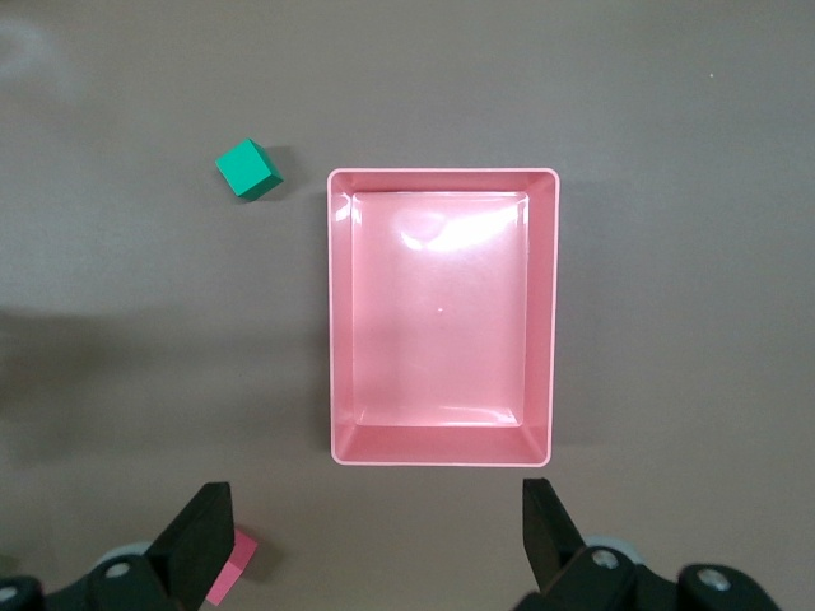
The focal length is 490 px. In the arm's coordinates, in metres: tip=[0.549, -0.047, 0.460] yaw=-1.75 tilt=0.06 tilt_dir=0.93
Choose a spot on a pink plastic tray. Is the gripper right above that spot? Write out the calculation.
Pink plastic tray: at (540, 317)
Going straight down, the gripper lands at: (418, 322)
Error right in the picture ≈ 0.140 m
Error up in the picture ≈ 0.011 m
Picture right, in the arm's axes = (cos(yaw), sin(yaw)) = (cos(-1.75), sin(-1.75)) = (-0.178, -0.984)
Picture up, in the arm's axes = (-sin(yaw), cos(yaw)) = (0.984, -0.178)
Move = error right × picture right + error up × picture up = 0.140 × (-0.178, -0.984) + 0.011 × (0.984, -0.178) = (-0.014, -0.140) m
Target = tip + move = (0.549, -0.047) + (-0.014, -0.140) = (0.535, -0.187) m
Length of the move = √((-0.014)² + (-0.140)²) = 0.141 m
Lined up (within 0.02 m)? 0.141 ≥ 0.02, so no
